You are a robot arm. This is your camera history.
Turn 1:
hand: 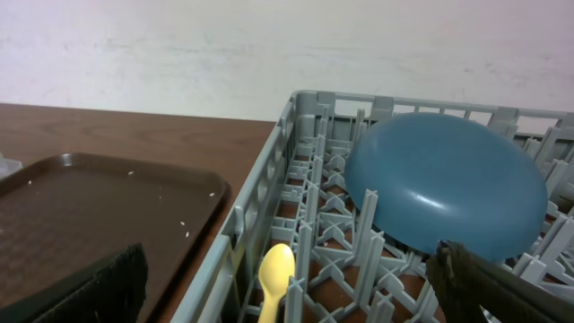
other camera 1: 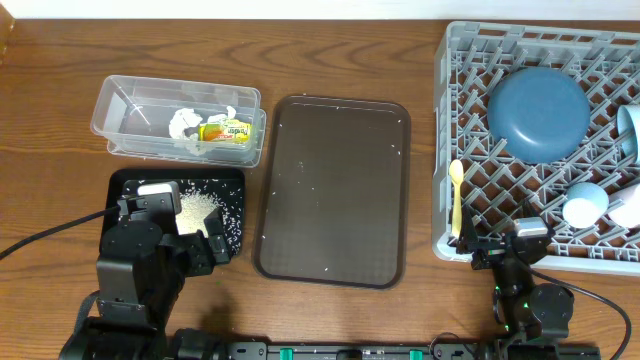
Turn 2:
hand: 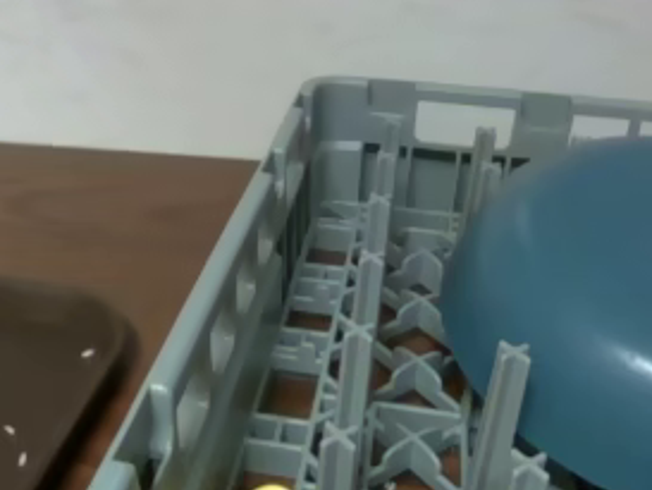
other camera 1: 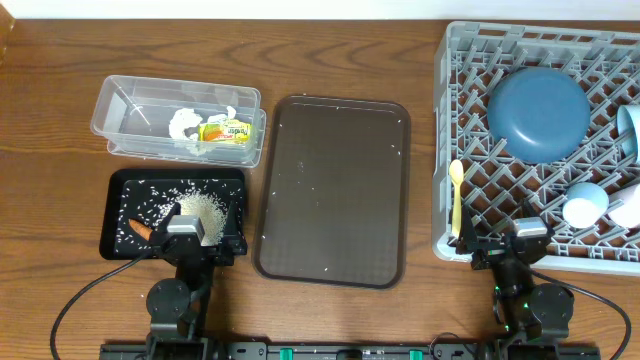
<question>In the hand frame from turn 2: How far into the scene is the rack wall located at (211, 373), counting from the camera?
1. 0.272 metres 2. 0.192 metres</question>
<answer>1</answer>
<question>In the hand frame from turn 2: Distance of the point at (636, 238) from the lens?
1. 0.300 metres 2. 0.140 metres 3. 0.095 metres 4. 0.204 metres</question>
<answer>1</answer>
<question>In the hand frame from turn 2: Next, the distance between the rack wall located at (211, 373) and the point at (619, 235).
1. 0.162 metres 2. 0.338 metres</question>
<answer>1</answer>
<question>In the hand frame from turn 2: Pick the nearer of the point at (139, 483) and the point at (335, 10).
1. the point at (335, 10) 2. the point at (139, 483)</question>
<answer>2</answer>
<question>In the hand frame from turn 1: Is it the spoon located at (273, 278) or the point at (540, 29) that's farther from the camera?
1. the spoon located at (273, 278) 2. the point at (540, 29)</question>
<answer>2</answer>
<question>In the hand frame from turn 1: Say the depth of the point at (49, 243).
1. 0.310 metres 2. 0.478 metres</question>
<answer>1</answer>
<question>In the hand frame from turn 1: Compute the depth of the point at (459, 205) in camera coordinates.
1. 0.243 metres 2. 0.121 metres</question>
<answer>1</answer>
